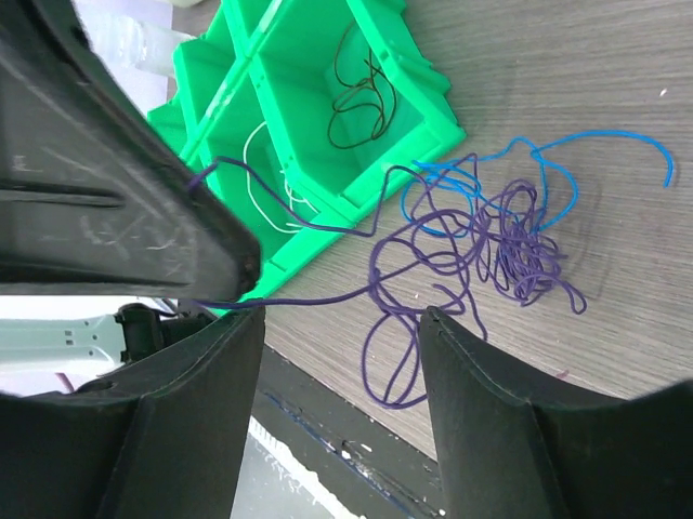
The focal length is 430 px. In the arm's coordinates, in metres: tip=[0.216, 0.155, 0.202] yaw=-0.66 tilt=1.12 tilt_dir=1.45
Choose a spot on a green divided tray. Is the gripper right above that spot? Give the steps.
Green divided tray: at (256, 76)
Going straight down, the gripper lands at: (551, 290)
Error right in the picture ≈ -0.221 m
Error up in the picture ≈ 0.183 m
Picture right, in the arm's axes = (cos(yaw), sin(yaw)) = (cos(-0.66), sin(-0.66)) = (0.790, -0.613)
Picture up, in the arm's axes = (-sin(yaw), cos(yaw)) = (0.613, 0.790)
Move = error right × picture right + error up × picture up = -0.221 × (0.790, -0.613) + 0.183 × (0.613, 0.790) = (-0.062, 0.280) m
Target = tip + move = (0.216, 0.155) + (-0.062, 0.280) = (0.154, 0.435) m
Distance to move = √((-0.062)² + 0.280²) = 0.287 m
Lined up (within 0.02 m)? 0.287 ≥ 0.02, so no
